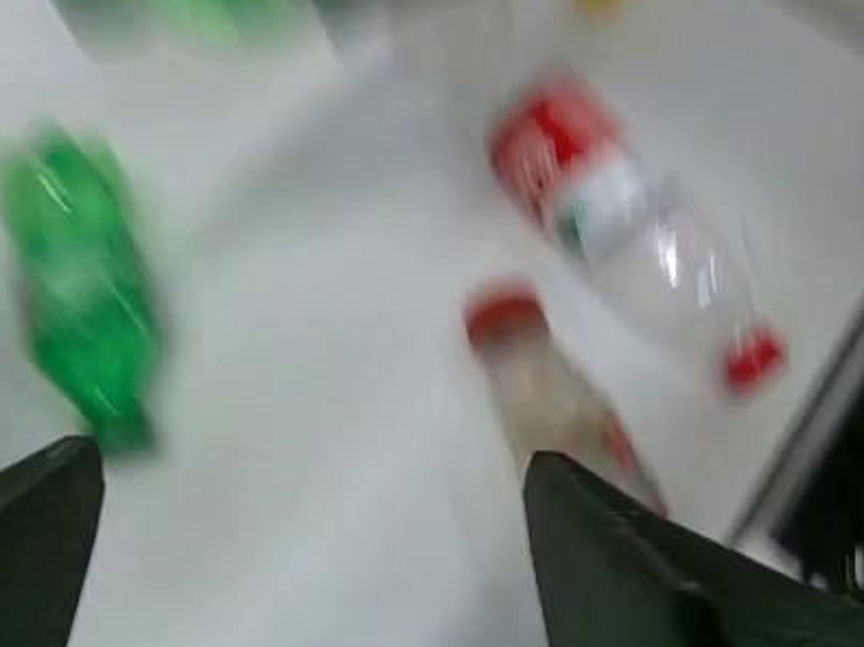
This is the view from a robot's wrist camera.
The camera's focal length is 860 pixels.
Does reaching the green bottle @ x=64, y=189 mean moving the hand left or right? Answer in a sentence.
With the gripper as reference, the green bottle @ x=64, y=189 sits to the left.
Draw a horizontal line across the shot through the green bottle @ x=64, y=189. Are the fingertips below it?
Yes.
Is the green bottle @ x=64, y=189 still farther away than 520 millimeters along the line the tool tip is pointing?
No
